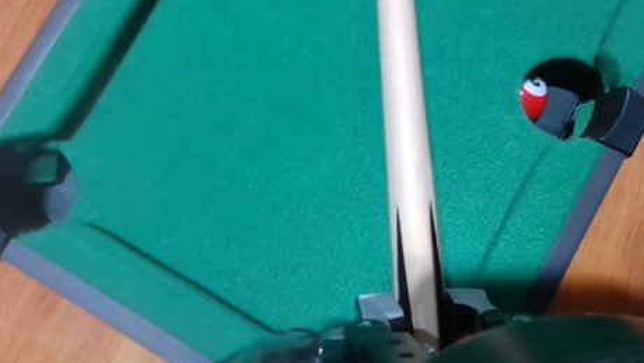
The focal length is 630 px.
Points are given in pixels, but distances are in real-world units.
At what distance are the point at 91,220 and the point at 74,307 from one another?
0.240 feet

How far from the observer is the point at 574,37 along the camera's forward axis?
0.272 meters

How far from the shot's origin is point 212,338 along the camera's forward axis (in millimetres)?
243

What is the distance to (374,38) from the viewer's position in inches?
10.76

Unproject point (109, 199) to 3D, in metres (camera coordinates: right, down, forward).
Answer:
(-0.089, 0.008, 0.266)

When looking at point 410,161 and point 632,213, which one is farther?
point 632,213

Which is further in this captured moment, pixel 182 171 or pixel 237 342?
pixel 182 171

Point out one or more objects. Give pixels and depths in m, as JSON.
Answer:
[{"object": "ball", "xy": [536, 103], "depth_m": 0.295}, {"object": "side pocket", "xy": [605, 115], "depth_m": 0.260}, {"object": "green felt", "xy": [247, 122], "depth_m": 0.270}, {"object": "cue", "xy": [403, 122], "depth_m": 0.182}, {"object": "corner pocket", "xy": [20, 185], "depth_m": 0.278}]

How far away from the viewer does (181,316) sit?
0.244m

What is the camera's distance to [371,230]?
265mm

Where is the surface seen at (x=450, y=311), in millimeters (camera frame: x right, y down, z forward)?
(33, 34, 167)

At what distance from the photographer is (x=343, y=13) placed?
0.901ft

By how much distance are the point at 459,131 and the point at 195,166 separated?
0.371 ft

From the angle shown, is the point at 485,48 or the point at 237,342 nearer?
the point at 237,342

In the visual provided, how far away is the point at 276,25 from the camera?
0.274m

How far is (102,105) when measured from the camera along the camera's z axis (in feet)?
0.886

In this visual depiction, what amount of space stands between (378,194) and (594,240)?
123 millimetres

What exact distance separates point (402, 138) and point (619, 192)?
18.6 cm
